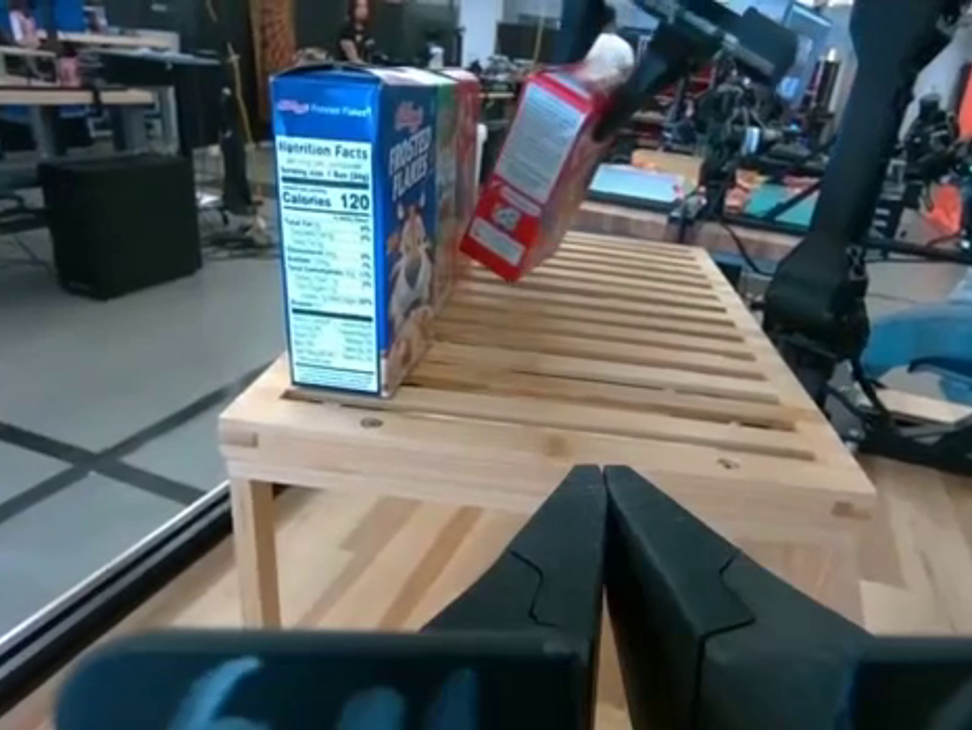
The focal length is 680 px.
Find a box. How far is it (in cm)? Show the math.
Pixel: (355, 113)
Edge pixels: (357, 67), (376, 394)
Apparent size = sqrt((376 - 357)^2 + (394 - 67)^2) = 328 px
Real size ≈ 11.7 cm
Depth = focal length * real size / apparent size = 680 * 11.7 / 328 = 24.3 cm
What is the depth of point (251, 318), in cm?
305.0
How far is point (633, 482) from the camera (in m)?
0.099
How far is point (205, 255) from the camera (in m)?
3.778
